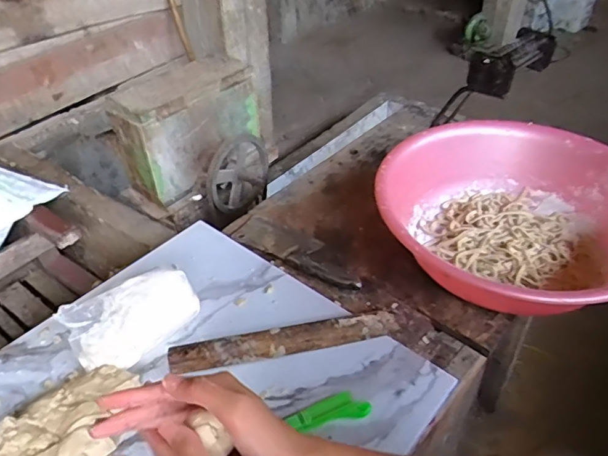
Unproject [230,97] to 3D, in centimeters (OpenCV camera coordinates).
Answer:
(-17.8, -31.8, 120.1)

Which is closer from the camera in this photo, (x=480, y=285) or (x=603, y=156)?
(x=480, y=285)

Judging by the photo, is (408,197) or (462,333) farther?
(408,197)

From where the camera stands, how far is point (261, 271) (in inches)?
29.59

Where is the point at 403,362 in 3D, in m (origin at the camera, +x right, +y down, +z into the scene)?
(0.127, 0.171, 0.622)

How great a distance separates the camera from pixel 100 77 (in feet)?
5.884

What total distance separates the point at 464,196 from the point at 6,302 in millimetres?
1111

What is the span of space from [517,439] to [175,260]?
1143 mm

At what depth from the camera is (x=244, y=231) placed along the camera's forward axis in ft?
2.743

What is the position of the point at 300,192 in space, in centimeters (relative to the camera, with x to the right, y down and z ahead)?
(-0.7, -6.6, 91.8)

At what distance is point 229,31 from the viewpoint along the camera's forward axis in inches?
74.32

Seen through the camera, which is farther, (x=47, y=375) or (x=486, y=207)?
(x=486, y=207)

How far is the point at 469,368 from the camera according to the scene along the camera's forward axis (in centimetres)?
101.7

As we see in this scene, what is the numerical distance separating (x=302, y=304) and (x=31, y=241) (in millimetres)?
793

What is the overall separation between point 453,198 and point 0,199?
37.54 inches

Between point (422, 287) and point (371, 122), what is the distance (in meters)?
1.902

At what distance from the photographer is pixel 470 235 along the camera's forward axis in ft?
2.527

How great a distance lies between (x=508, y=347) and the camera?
48.22 inches

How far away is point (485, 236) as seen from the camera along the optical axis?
764 mm

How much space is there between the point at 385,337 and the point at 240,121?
78.6cm

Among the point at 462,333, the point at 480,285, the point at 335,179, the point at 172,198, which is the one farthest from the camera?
the point at 172,198

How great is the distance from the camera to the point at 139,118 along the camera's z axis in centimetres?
103.0

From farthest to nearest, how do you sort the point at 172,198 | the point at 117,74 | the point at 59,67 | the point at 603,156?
the point at 117,74, the point at 59,67, the point at 172,198, the point at 603,156
